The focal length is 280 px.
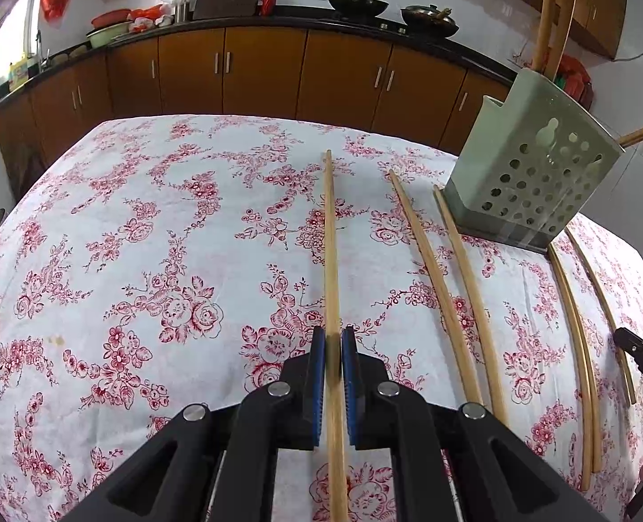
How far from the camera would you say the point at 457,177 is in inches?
7.94

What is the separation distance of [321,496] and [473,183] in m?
0.213

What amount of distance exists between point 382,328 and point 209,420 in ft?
0.322

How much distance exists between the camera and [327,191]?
201mm

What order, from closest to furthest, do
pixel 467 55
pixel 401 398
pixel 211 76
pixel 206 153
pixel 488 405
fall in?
pixel 401 398, pixel 488 405, pixel 206 153, pixel 211 76, pixel 467 55

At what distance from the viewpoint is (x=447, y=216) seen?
0.202 meters

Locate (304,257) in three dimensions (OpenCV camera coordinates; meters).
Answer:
(-0.010, -0.002, 0.160)

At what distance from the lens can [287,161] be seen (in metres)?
0.222

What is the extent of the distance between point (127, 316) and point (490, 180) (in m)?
0.243

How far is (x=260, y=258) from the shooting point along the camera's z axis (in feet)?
0.506

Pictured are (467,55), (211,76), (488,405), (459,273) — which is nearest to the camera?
(488,405)

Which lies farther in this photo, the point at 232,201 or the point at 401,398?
the point at 232,201

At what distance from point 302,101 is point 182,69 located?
2.117 ft

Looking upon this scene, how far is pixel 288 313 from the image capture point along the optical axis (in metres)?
0.135

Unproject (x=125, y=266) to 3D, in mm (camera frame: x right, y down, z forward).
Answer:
(-117, 3, 134)

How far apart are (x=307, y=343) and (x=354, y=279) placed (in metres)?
0.048

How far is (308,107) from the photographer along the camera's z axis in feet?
3.829

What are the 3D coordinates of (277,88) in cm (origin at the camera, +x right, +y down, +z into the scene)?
(-21.2, -80.6, 109.2)

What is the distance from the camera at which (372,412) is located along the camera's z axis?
70 millimetres

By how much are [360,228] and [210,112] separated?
1.370 m

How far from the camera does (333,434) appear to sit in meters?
0.100

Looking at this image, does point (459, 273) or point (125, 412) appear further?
point (459, 273)

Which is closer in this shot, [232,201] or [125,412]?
[125,412]
